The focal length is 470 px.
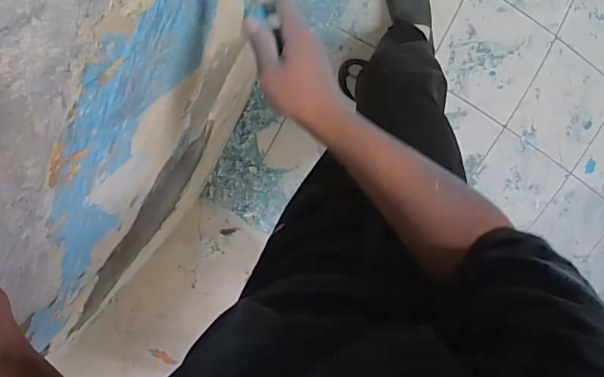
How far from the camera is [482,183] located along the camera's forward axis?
1415mm

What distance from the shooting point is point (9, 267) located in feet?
1.24

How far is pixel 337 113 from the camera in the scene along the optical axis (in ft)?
1.42

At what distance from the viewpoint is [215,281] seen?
134.1 cm

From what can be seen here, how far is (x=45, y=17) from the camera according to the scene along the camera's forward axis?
0.23 meters

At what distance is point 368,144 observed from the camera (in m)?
0.43

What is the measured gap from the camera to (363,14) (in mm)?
1238

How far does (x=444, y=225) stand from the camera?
409 mm

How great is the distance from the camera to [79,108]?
0.34 m
